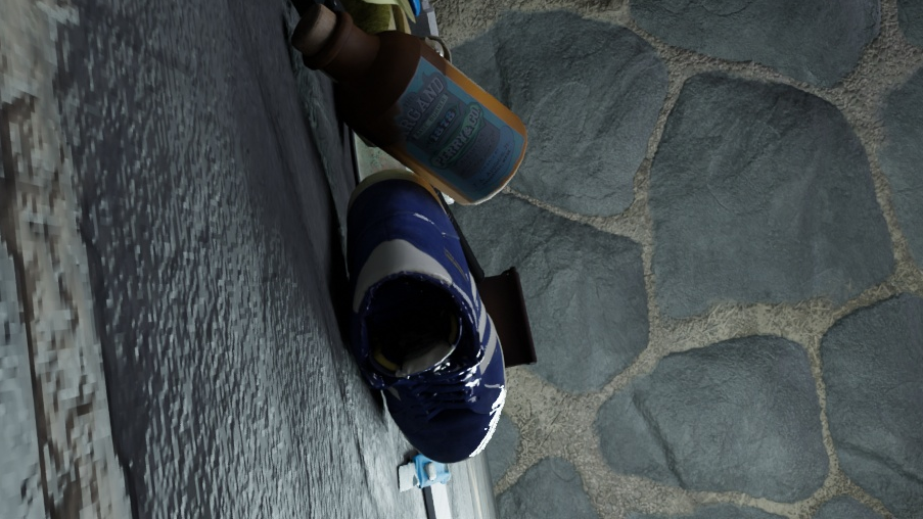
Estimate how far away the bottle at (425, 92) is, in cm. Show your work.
Endpoints: (303, 14), (506, 185)
Physical size ~ 16.1 cm
Size in the image = sqrt((506 - 303)**2 + (185 - 14)**2) = 265 px
Focal length ~ 940 px
Depth = focal length * physical size / size in the image = 940 * 16.1 / 265 = 57.1 cm
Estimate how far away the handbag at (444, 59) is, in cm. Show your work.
Endpoints: (436, 34), (441, 193)
Physical size ~ 15.6 cm
Size in the image = sqrt((441 - 436)**2 + (193 - 34)**2) = 159 px
Depth = focal length * physical size / size in the image = 940 * 15.6 / 159 = 92.2 cm
